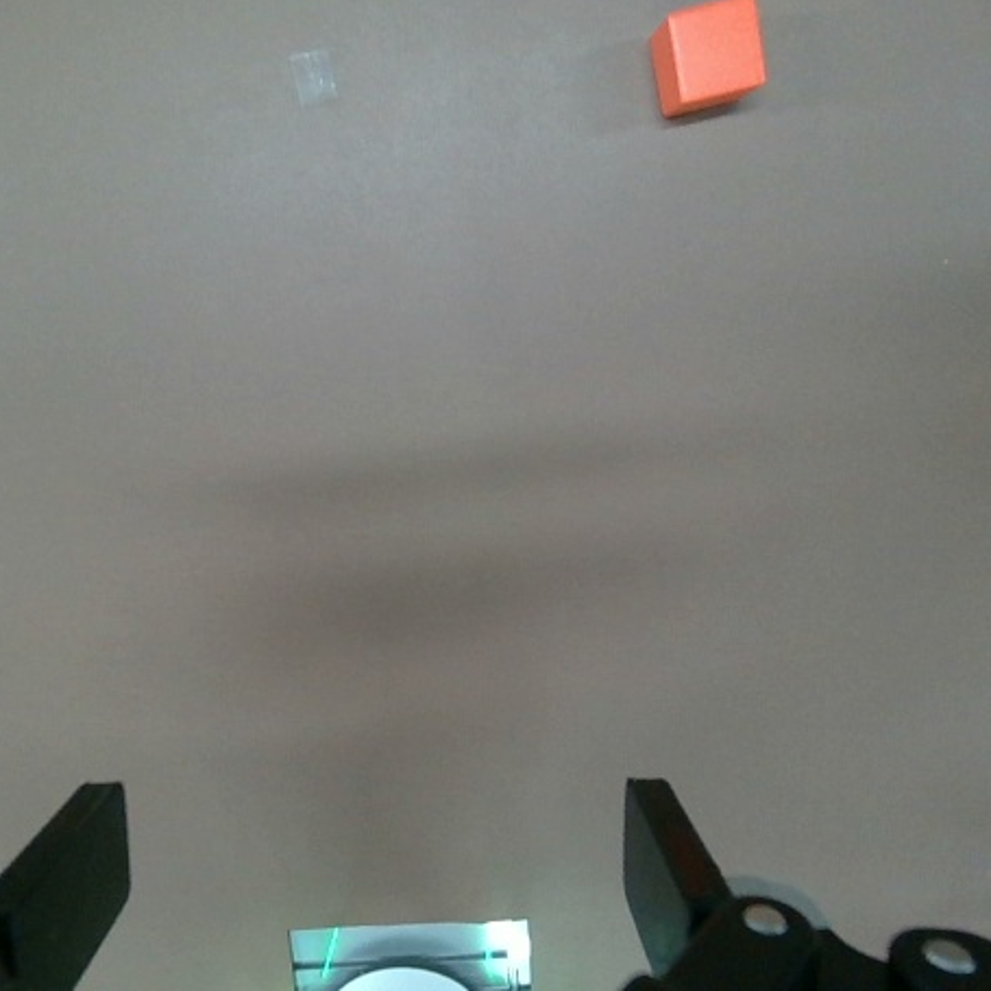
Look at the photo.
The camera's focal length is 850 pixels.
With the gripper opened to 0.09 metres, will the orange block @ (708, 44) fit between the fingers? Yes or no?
yes

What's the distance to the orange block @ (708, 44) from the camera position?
18.6 inches

